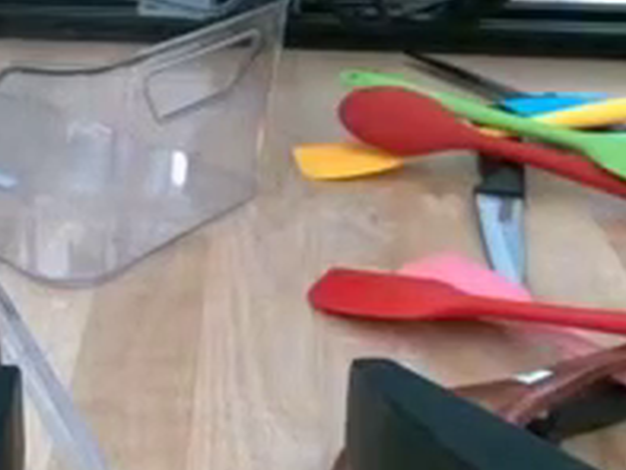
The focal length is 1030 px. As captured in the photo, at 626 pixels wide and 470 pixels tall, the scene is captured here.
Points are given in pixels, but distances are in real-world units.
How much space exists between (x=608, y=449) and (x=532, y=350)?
59 mm

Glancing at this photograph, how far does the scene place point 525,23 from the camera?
30.28 inches

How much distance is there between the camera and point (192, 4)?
75.6 centimetres

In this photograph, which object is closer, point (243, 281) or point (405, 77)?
point (243, 281)

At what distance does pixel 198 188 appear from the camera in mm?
489

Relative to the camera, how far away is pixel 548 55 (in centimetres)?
76.6

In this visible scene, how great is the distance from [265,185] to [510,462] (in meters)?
0.471

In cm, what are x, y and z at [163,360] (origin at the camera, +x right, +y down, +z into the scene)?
(-6.0, 5.0, 40.7)

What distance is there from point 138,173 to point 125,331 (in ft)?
0.233

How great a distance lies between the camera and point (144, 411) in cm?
37.7

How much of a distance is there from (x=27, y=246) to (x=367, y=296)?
151 mm

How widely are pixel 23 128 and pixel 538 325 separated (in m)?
0.215

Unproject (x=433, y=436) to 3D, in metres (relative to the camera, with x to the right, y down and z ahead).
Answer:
(0.009, 0.017, 0.090)

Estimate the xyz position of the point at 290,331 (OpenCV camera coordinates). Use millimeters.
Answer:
(-11, 40, 432)

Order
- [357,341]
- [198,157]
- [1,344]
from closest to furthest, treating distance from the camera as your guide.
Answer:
[1,344], [357,341], [198,157]

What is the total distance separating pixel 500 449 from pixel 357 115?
0.490 metres

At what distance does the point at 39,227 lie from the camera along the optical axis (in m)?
0.441

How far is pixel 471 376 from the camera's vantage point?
0.418 meters

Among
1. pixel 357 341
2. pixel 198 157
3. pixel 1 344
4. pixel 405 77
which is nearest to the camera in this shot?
pixel 1 344

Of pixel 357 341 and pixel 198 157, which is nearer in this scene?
pixel 357 341

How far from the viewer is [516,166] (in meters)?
0.580

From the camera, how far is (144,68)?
0.416 metres
